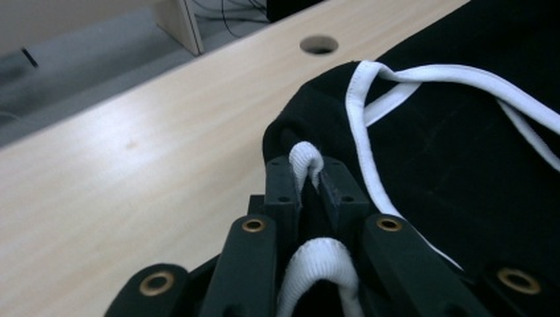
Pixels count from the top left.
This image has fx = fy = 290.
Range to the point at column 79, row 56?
1.679 metres

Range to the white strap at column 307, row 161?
0.106 metres

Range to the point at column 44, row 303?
0.191 metres

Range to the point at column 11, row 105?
1.415 metres

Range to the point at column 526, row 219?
0.185 metres

